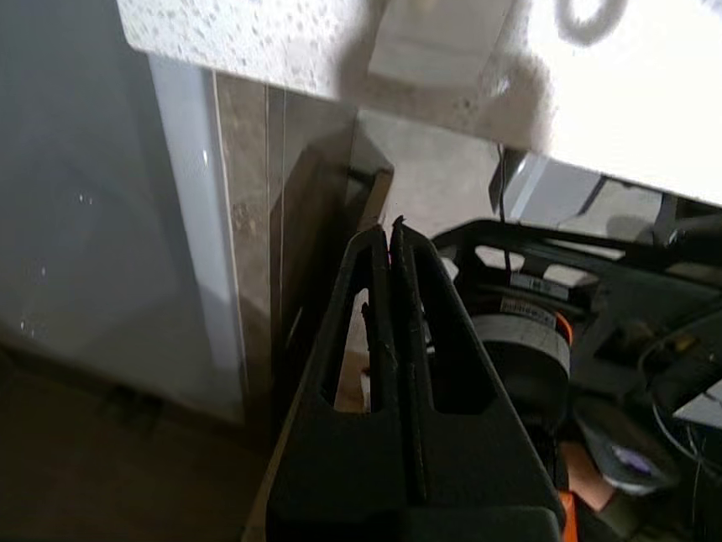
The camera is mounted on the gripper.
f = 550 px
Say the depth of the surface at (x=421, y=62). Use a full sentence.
The depth of the surface at (x=421, y=62) is 253mm.

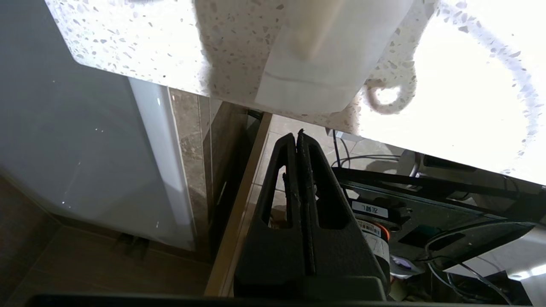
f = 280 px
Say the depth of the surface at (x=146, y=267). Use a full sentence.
The depth of the surface at (x=146, y=267) is 1264mm.

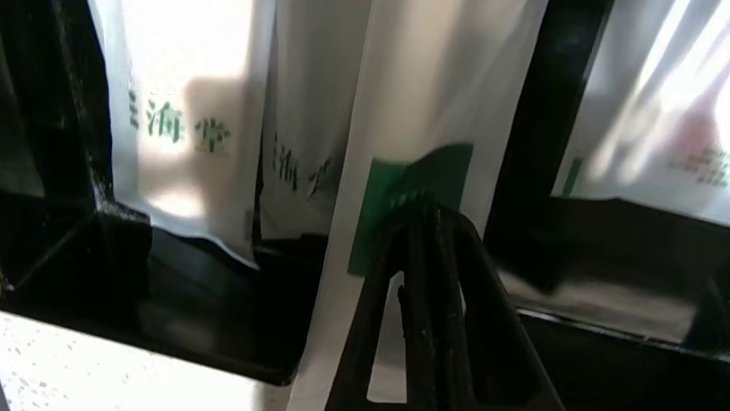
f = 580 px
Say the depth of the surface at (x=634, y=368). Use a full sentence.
The depth of the surface at (x=634, y=368) is 154mm.

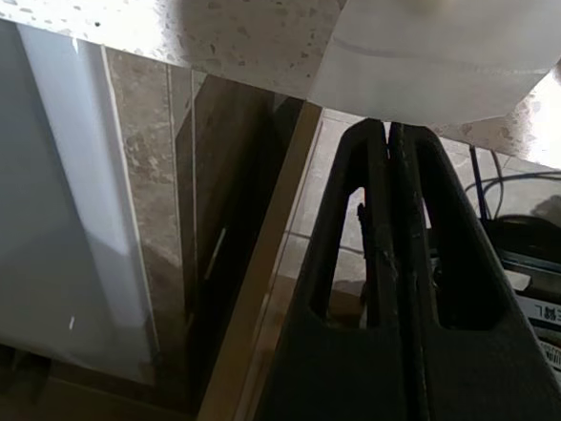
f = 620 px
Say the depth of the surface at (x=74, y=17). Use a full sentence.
The depth of the surface at (x=74, y=17) is 193mm.

